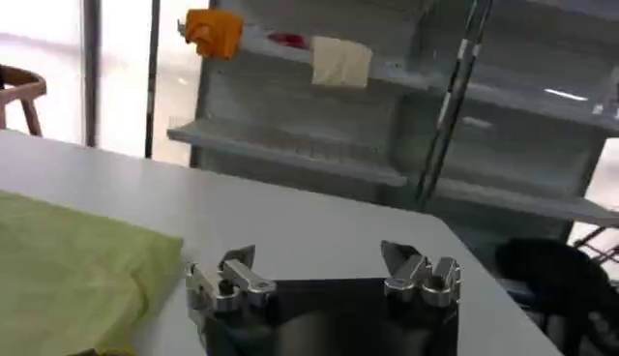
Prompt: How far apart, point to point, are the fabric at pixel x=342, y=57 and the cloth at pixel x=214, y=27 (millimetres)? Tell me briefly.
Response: Somewhere around 434 millimeters.

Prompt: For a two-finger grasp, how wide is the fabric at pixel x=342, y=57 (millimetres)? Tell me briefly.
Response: Looks like 189 millimeters.

